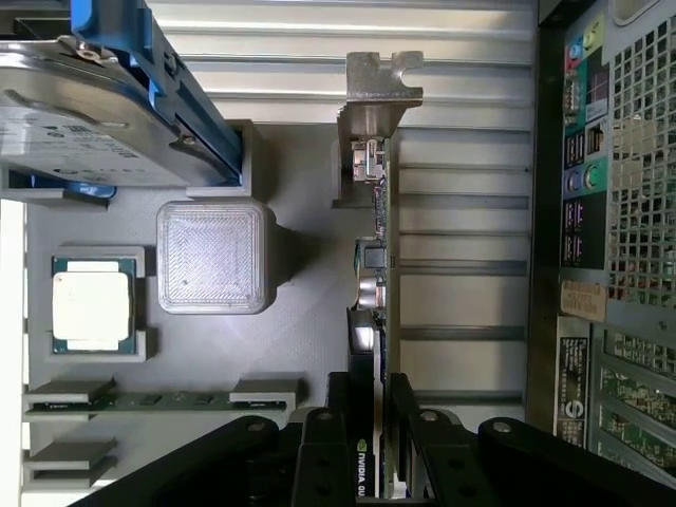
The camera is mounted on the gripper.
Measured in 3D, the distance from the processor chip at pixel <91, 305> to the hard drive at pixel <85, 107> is 6 in.
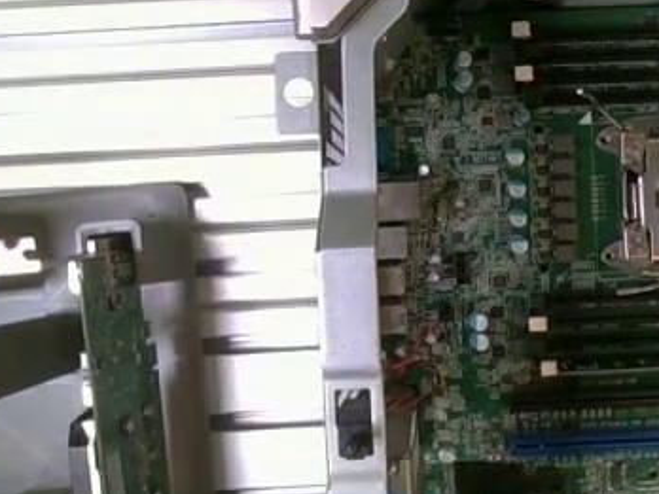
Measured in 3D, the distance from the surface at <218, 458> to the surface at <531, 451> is 6 in.
